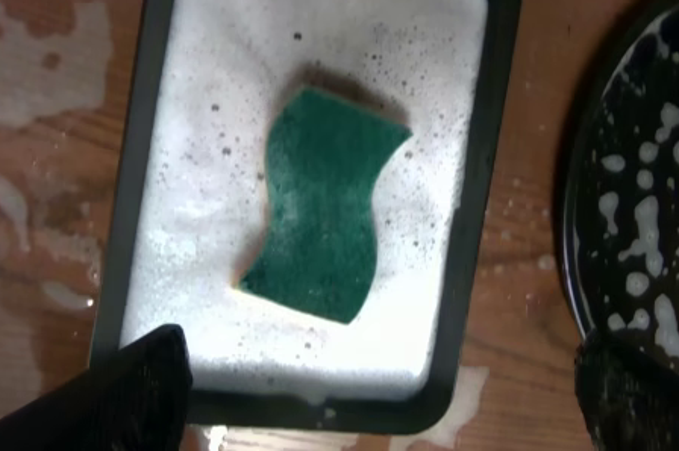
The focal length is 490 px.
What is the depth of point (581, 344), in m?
0.335
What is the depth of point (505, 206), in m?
0.316
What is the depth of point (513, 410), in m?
0.326
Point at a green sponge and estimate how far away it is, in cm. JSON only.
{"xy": [331, 146], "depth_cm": 25.9}
